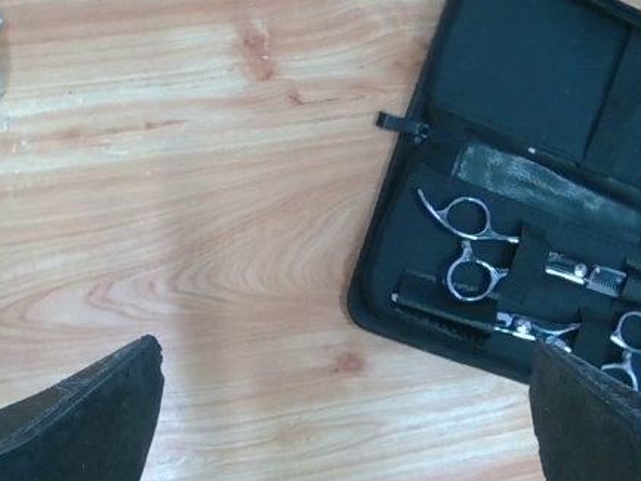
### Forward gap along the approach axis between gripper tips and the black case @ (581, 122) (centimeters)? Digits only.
21.2

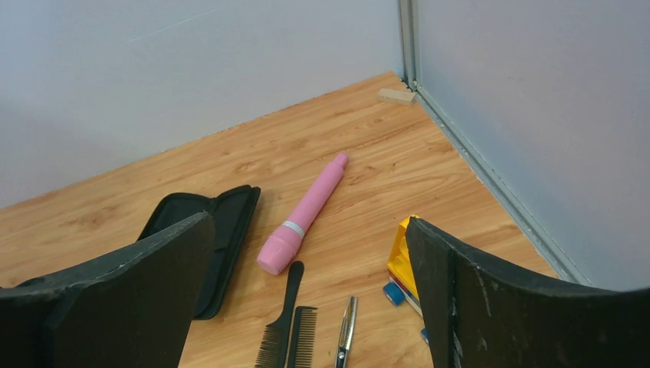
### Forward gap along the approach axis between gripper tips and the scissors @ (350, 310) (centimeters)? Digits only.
5.4

